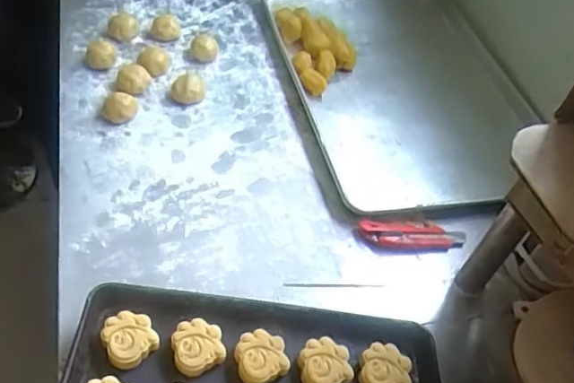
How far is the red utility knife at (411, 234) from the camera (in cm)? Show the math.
Edges: (358, 233), (465, 236)
Physical size parallel to the image plane: about 15.2 cm
Size in pixels = sqrt((465 - 358)^2 + (236 - 233)^2) = 107 px
Focal length: about 550 px
Distance from the camera = focal length * physical size / size in pixels = 550 * 15.2 / 107 = 78.1 cm
